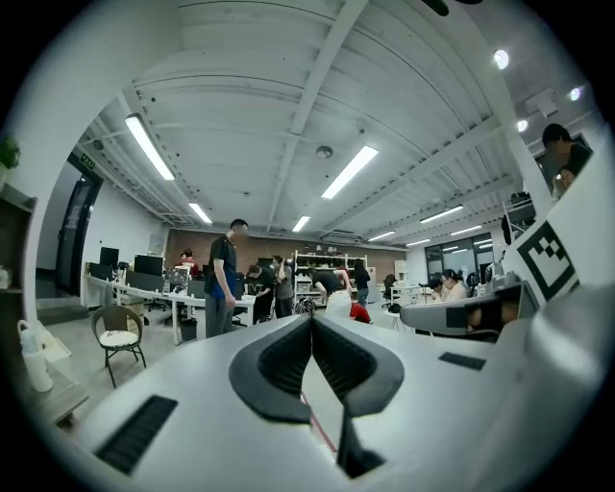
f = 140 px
Operator: Which sits closer to the camera, the surface at 199,249 or the surface at 278,262, in this frame?
Robot: the surface at 278,262
Operator: In three-dimensional space, how far apart are the surface at 439,246 and the surface at 423,236?
Robot: 77 cm
Operator: How much further from the camera does the surface at 439,246 appear to be than the surface at 245,201?
Robot: 72 cm
